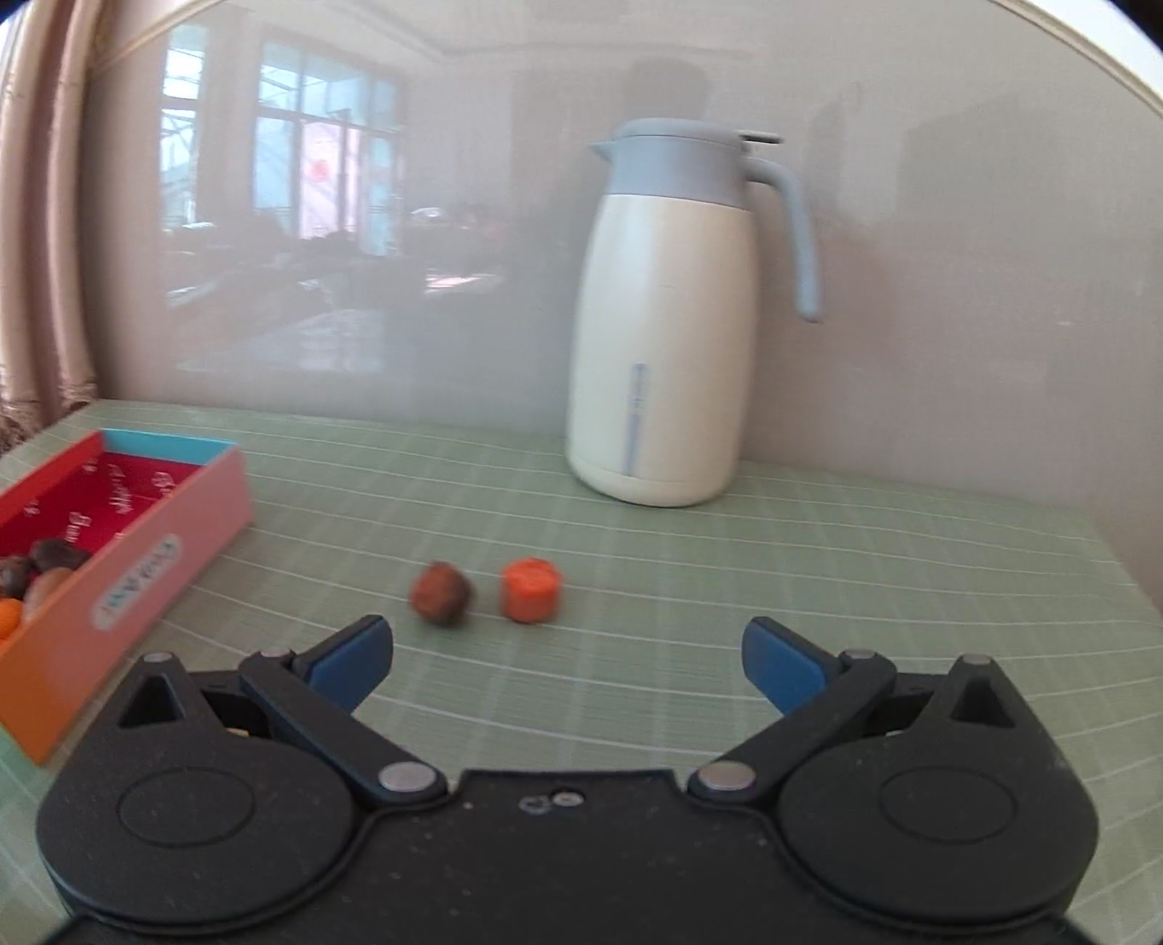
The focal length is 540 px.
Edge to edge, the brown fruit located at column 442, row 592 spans 29 mm.
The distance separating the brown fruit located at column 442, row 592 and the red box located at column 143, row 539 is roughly 168 mm.
